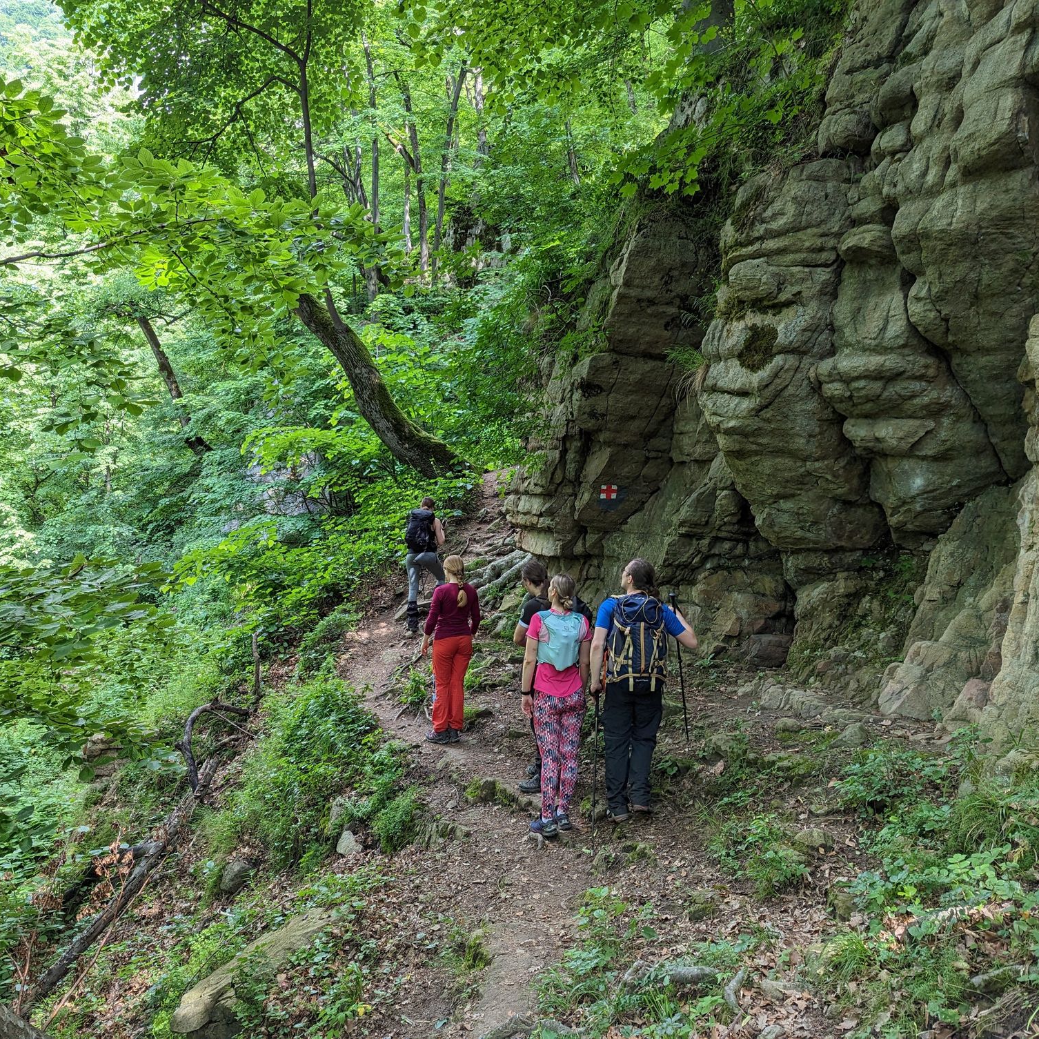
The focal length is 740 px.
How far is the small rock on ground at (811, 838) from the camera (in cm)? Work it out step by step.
Endpoints: (792, 838), (834, 840)
Real size: about 27.6 cm
Size in the image = sqrt((834 - 792)^2 + (840 - 838)^2) = 42 px
Distance = focal length * real size / size in the image = 740 * 27.6 / 42 = 486.3 cm
